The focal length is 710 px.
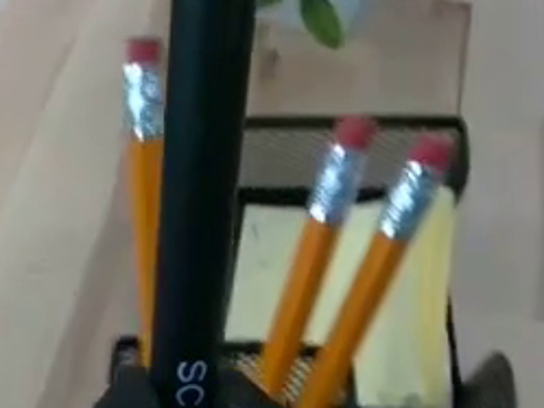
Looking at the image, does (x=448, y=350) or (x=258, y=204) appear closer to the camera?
(x=448, y=350)

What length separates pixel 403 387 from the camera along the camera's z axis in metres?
0.218

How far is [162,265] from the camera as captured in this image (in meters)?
0.091

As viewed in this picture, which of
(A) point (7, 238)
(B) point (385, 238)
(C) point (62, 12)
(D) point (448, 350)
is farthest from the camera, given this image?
(C) point (62, 12)

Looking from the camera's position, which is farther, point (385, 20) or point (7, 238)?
point (385, 20)

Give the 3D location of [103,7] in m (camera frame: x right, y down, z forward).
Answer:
(-0.084, -0.098, 0.353)

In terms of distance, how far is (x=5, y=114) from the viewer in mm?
312

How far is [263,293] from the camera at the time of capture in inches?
10.22

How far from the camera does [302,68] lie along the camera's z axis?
335 mm

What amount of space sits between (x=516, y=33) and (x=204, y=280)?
11.64 inches

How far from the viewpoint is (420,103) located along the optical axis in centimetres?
32.7

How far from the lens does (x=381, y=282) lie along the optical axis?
14.3cm

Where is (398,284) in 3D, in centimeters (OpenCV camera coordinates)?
(3.8, 2.6, 23.4)

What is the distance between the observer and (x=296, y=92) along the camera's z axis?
0.327 meters

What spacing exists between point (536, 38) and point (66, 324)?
24.1 cm

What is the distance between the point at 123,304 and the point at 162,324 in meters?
0.180

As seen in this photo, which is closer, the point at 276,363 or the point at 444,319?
the point at 276,363

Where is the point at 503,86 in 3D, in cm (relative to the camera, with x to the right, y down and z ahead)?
(9.5, -4.9, 33.4)

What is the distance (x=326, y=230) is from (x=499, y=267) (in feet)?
0.529

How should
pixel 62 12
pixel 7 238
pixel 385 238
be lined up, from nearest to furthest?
pixel 385 238 → pixel 7 238 → pixel 62 12

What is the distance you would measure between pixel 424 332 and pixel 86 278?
4.94 inches

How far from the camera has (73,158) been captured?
301mm

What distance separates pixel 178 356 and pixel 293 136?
0.570 feet
